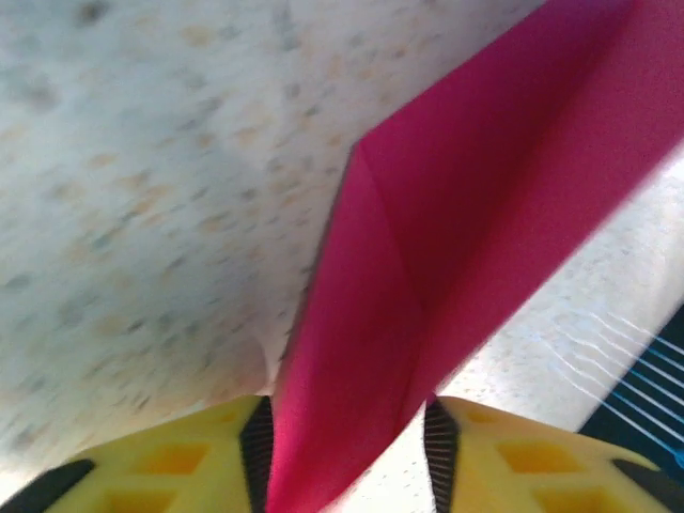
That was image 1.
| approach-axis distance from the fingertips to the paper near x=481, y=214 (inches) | 1 |
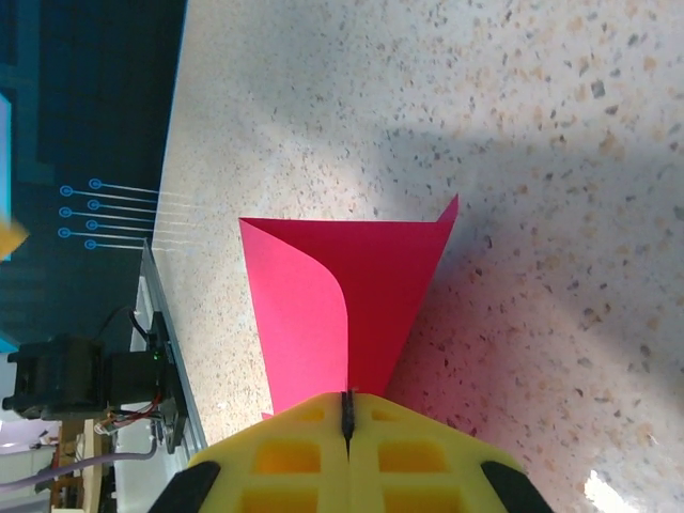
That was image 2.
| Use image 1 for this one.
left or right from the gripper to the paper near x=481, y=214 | right |
